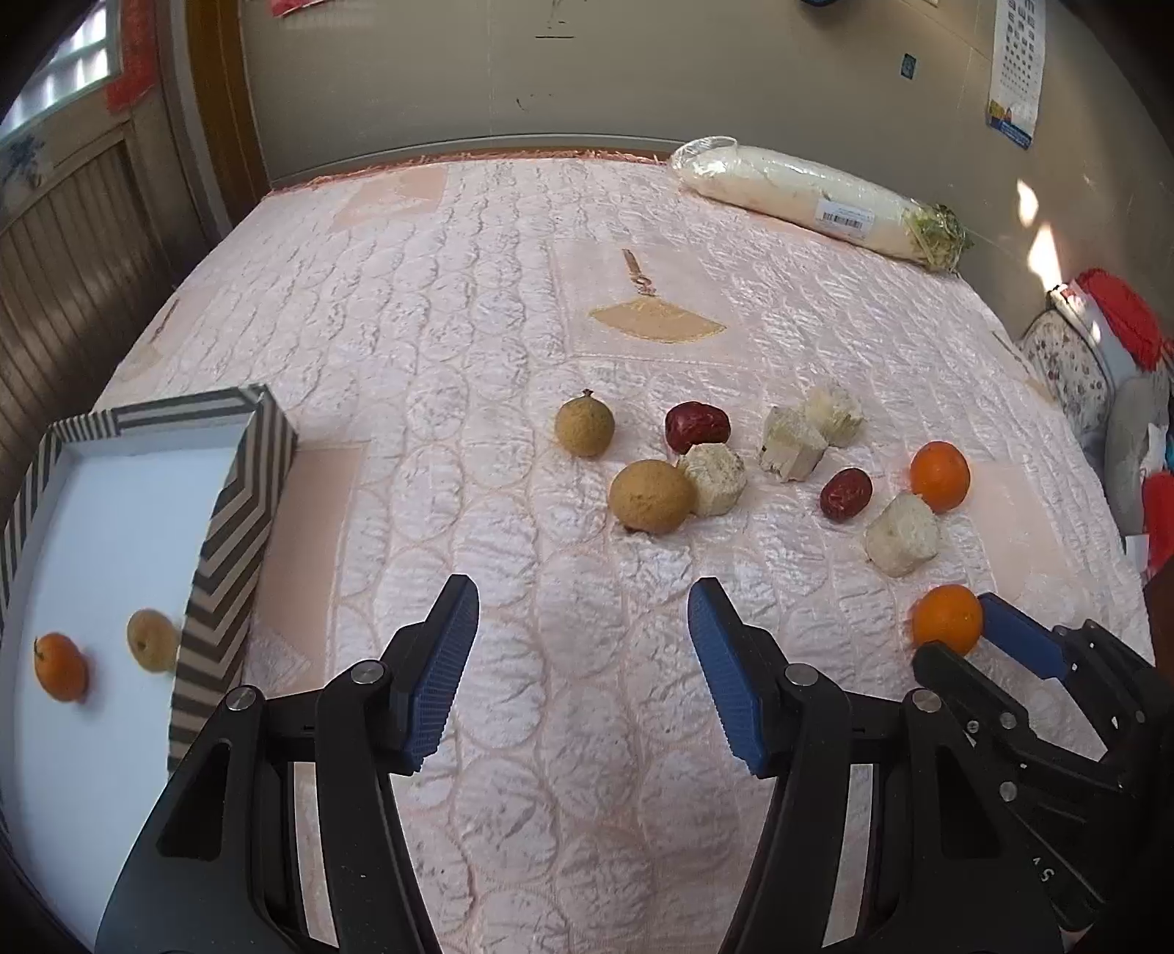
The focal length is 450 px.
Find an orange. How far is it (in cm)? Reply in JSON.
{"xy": [947, 614], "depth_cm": 12.5}
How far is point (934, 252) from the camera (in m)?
0.31
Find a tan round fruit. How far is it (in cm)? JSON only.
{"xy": [650, 494], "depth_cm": 15.0}
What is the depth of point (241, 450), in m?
0.13
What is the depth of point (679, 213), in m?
0.33
